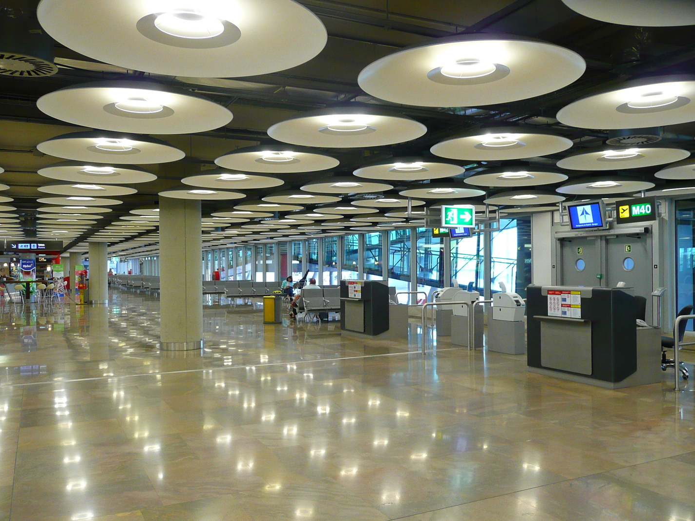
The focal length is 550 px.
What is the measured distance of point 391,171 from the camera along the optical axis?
1000cm

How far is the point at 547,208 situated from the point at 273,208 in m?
8.77

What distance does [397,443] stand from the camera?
534cm

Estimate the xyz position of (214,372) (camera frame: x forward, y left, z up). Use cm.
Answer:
(937, 228, -191)

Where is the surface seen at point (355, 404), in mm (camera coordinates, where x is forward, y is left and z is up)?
(6988, -101, -1842)

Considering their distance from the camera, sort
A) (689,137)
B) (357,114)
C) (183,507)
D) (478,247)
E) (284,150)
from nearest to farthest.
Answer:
(183,507)
(357,114)
(284,150)
(689,137)
(478,247)

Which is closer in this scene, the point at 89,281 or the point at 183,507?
the point at 183,507

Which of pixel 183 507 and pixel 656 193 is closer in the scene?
pixel 183 507

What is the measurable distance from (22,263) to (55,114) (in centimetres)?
4405

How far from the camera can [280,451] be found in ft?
16.8

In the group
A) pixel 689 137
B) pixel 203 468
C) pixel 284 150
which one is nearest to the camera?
pixel 203 468

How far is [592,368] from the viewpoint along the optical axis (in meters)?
8.19

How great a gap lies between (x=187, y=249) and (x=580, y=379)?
8869mm

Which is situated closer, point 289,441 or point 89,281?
point 289,441

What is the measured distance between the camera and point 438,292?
678 inches

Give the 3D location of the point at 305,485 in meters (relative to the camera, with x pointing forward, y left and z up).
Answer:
(4.30, 0.33, -1.77)

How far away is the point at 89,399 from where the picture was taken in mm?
7407

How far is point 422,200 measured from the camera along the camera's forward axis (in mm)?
16532

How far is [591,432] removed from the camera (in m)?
5.71

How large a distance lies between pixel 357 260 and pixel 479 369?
2264 centimetres

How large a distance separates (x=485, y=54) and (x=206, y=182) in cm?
698

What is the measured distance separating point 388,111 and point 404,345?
760cm

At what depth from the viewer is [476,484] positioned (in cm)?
431
